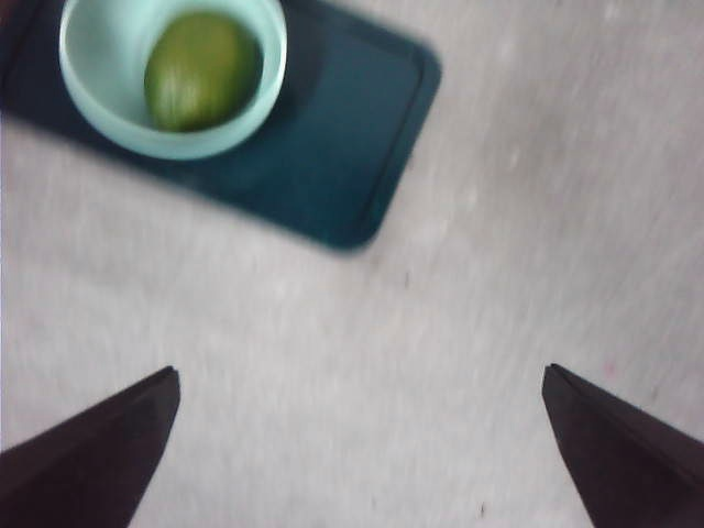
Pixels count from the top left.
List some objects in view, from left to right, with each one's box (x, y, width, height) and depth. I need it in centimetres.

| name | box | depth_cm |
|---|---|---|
| dark teal tray | [2, 0, 438, 249] | 33.7 |
| light green bowl | [59, 0, 228, 160] | 29.1 |
| green avocado | [144, 12, 117, 120] | 28.1 |

